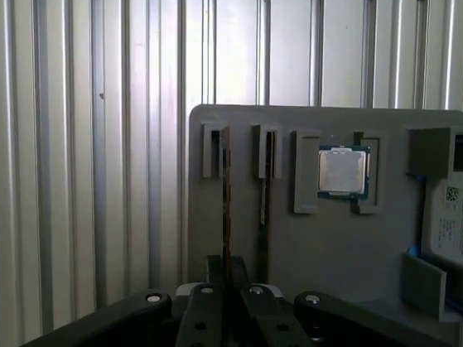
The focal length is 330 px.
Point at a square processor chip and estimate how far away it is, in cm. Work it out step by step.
Pixel: (343, 165)
Opposite edges: (343, 198), (344, 146)
Apparent size = sqrt((344 - 343)^2 + (198 - 146)^2) = 52 px
Real size: about 3.6 cm
Depth = focal length * real size / apparent size = 330 * 3.6 / 52 = 22.8 cm
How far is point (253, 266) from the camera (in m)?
0.236
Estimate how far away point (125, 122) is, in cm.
23.3
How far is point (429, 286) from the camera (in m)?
0.215
